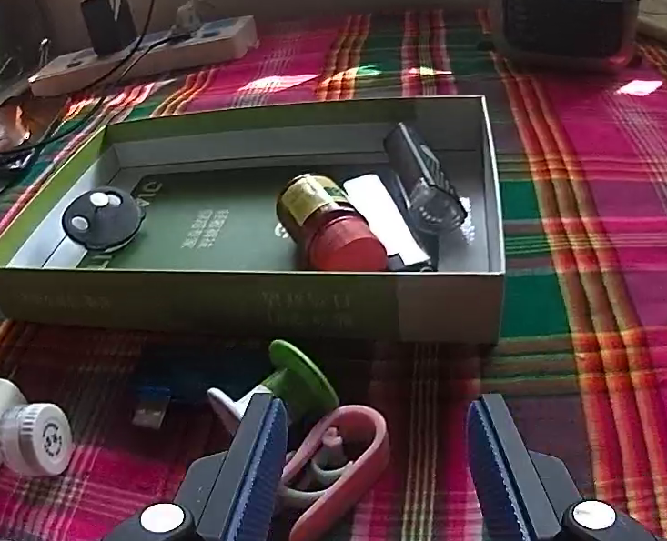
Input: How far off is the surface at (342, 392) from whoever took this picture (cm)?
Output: 19.9
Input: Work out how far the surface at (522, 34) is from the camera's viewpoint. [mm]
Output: 384
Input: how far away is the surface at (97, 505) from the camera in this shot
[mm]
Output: 174
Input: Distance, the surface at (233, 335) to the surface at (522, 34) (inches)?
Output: 12.6
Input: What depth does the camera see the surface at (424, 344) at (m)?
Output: 0.210
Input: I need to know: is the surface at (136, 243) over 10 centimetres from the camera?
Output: Yes.
